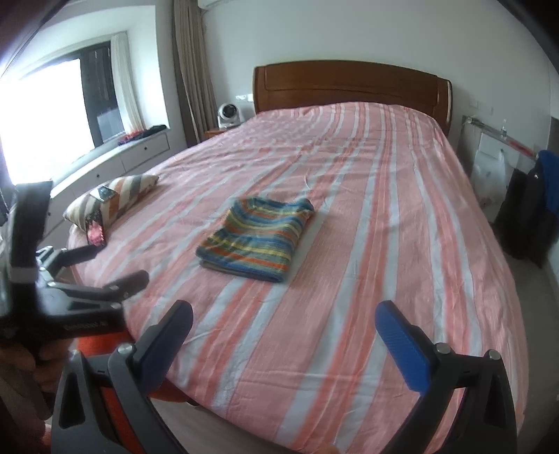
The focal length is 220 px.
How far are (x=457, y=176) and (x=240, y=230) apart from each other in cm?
109.2

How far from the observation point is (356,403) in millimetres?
212

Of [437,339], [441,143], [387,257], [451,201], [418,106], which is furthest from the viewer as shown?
[418,106]

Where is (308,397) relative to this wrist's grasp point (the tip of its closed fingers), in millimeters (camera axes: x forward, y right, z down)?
(100, 36, 176)

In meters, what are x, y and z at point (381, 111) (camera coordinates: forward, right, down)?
(1.214, 0.715, -0.919)

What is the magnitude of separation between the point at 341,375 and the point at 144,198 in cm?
85.3

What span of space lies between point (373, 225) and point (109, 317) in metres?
0.522

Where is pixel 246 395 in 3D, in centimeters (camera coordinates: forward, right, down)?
(24.4, -5.0, 22.3)

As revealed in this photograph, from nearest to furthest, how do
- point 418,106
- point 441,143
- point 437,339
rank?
1. point 437,339
2. point 441,143
3. point 418,106

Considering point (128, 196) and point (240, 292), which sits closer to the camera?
point (240, 292)

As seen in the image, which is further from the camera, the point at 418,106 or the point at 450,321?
the point at 418,106

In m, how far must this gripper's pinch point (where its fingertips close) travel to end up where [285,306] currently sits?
0.223

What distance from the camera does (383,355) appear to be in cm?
25.6

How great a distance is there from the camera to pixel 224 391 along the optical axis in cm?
25.4

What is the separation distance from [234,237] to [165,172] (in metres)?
0.688

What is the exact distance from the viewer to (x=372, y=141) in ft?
3.527

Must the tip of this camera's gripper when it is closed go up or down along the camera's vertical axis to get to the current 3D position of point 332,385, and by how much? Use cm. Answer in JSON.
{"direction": "down", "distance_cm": 16.1}

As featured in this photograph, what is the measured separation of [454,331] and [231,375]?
1.233ft

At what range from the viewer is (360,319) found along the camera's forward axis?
1.009ft

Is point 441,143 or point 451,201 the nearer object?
point 451,201

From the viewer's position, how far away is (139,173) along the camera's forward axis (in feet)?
5.991

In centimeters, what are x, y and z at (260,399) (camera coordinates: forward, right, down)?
(23.7, -2.9, 22.3)

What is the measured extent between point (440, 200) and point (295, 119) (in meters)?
1.350

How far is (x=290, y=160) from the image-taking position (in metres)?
0.852

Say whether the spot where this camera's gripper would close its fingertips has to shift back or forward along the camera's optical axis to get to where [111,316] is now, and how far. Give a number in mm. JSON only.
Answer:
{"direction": "back", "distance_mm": 27}

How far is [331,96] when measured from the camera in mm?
1509

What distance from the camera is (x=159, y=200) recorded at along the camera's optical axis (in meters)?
0.670
